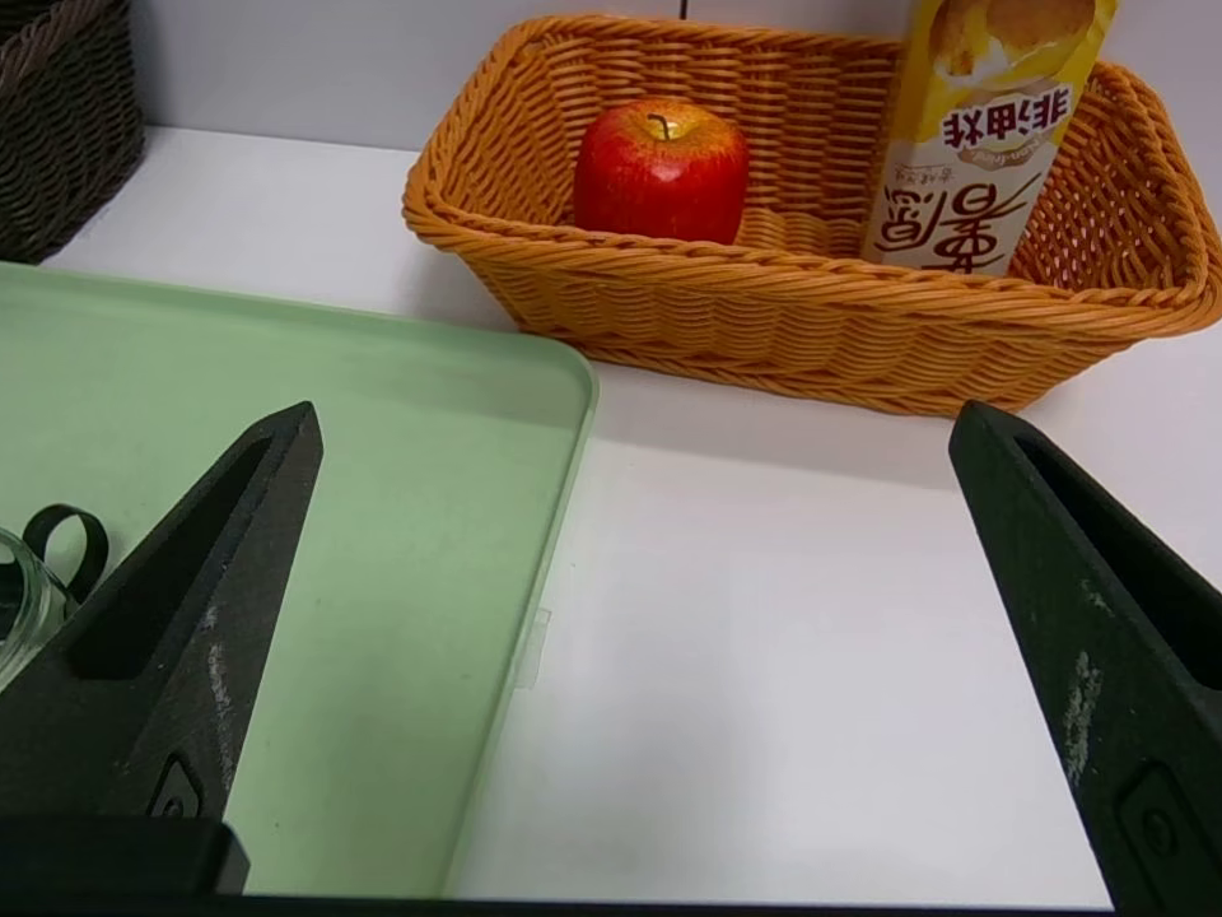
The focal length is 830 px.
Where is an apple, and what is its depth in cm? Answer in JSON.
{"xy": [660, 186], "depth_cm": 34.7}
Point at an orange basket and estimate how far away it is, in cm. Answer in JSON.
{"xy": [766, 313], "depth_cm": 32.1}
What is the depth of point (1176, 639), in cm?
8.6
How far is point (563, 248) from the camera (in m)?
0.30
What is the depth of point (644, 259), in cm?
29.6
